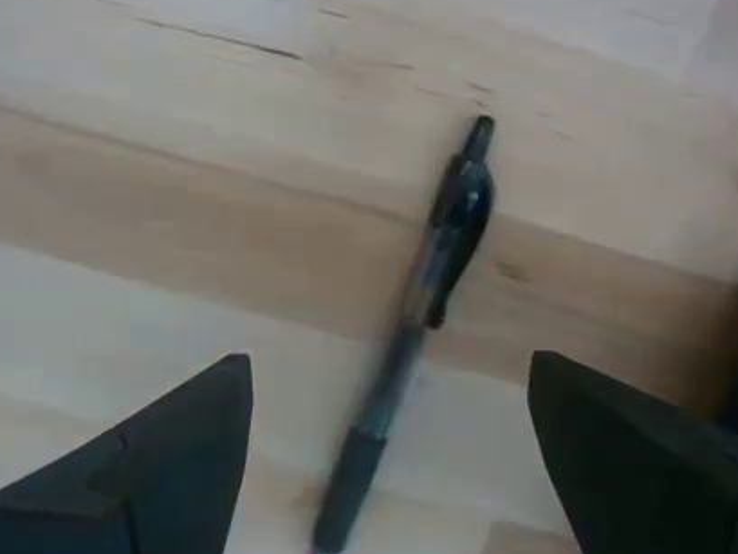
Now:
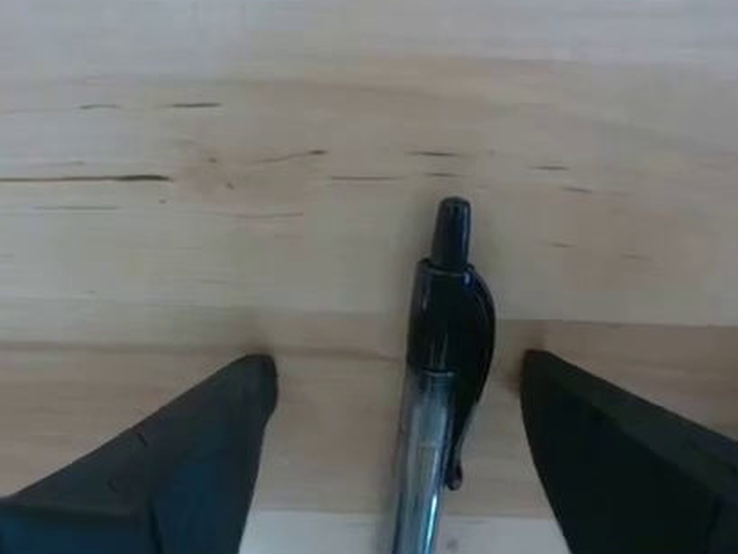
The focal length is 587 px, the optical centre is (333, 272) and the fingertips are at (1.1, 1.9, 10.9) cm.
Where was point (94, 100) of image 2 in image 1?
out of view
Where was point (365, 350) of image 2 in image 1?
[394, 212]
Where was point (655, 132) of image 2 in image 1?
[619, 109]
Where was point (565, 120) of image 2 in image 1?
[564, 86]
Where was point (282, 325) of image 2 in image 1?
[343, 180]
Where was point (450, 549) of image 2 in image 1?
[422, 384]
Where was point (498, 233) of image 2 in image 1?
[505, 152]
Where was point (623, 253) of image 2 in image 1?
[584, 186]
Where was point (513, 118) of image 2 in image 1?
[531, 76]
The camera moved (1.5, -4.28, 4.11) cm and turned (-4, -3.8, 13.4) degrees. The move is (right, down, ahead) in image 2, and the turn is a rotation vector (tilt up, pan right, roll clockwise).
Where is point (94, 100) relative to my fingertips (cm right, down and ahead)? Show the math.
Same point in image 1: out of view, so can't triangulate
Depth by eye ~ 8.9 cm
Right of the camera = (x - centre x) * depth / focal length = (94 - 333) * 8.9 / 587 = -3.6 cm
Down from the camera = (y - centre y) * depth / focal length = (100 - 272) * 8.9 / 587 = -2.6 cm
Offset = (right, down, depth) - fingertips = (-3.6, -2.6, 8.9) - (1.1, 1.9, 10.9) = (-4.7, -4.5, -2.0) cm
Is that point where the fingertips would close? no
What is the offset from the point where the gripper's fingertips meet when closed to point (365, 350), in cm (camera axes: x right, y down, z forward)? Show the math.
Same point in image 1: (394, 212)
Lens distortion: small
Without the rotation = (394, 212) rotated by (4, 3.8, -13.4) degrees = (413, 153)
Disparity in y = 153 - 350 = -197 px
Pixels from centre = 153 - 272 = -119 px
Depth = (focal length * move down - pixels from centre * move ahead) / disparity = (587 * (-4.28) - (-119) * 4.11) / (-197) = (-2512.36 - (-489.09)) / (-197) = -2023.27 / (-197) = 10.3 cm
Right of the camera = (x - centre x) * depth / focal length = (365 - 333) * 10.3 / 587 = 0.6 cm
Down from the camera = (y - centre y) * depth / focal length = (350 - 272) * 10.3 / 587 = 1.4 cm
Offset = (right, down, depth) - fingertips = (0.6, 1.4, 10.3) - (1.1, 1.9, 10.9) = (-0.5, -0.5, -0.6) cm
Is that point where the fingertips would close? yes
